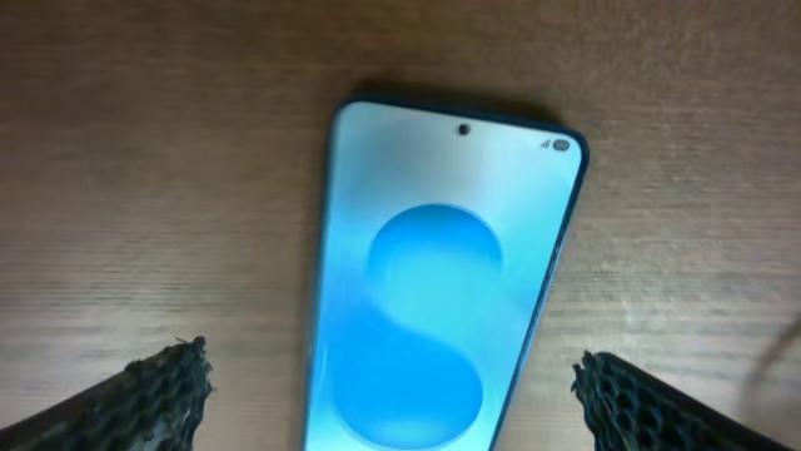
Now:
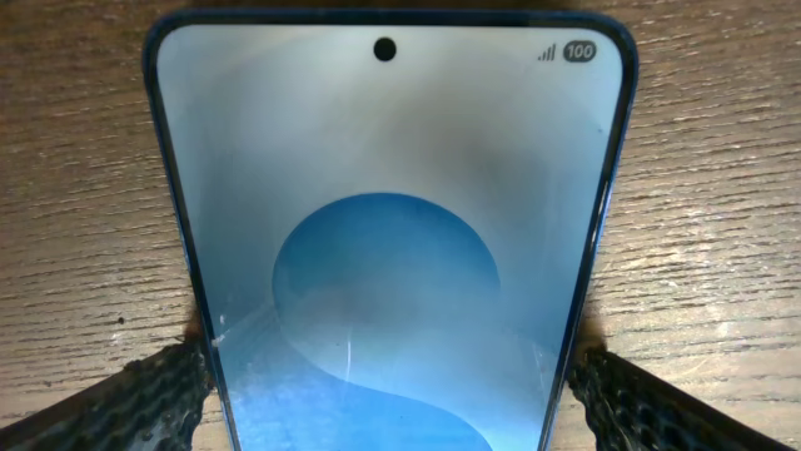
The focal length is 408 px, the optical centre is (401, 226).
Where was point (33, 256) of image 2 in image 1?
[204, 219]
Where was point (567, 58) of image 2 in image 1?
[554, 147]
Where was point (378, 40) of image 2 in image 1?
[461, 124]
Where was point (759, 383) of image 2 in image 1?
[650, 357]
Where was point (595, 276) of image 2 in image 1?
[556, 273]
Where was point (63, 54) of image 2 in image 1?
[270, 102]
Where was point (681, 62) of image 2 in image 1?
[612, 155]
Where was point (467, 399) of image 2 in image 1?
[470, 345]
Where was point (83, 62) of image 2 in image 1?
[281, 108]
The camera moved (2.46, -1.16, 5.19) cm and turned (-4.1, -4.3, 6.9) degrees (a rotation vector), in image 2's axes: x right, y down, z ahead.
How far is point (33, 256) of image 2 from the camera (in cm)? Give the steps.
Same point in image 1: (204, 219)
Lens distortion: small
Corrected for the turn = (204, 219) rotated by (4.1, 4.3, -6.9) degrees = (239, 212)
Disparity in x = 239 - 33 = 206 px
Pixels from centre = 239 - 401 = -162 px
Depth = (focal length · move right - pixels from centre · move ahead) / disparity = (408 · 2.46 - (-162) · 5.19) / 206 = (1003.68 - (-840.78)) / 206 = 1844.46 / 206 = 9.0 cm
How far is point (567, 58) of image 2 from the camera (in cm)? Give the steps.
Same point in image 1: (554, 147)
Lens distortion: small
Corrected for the turn = (554, 147) rotated by (4.1, 4.3, -6.9) degrees = (580, 93)
Disparity in y = 93 - 58 = 35 px
Pixels from centre = 93 - 226 = -133 px
Depth = (focal length · move down - pixels from centre · move ahead) / disparity = (408 · (-1.16) - (-133) · 5.19) / 35 = (-473.28 - (-690.27)) / 35 = 216.99 / 35 = 6.2 cm
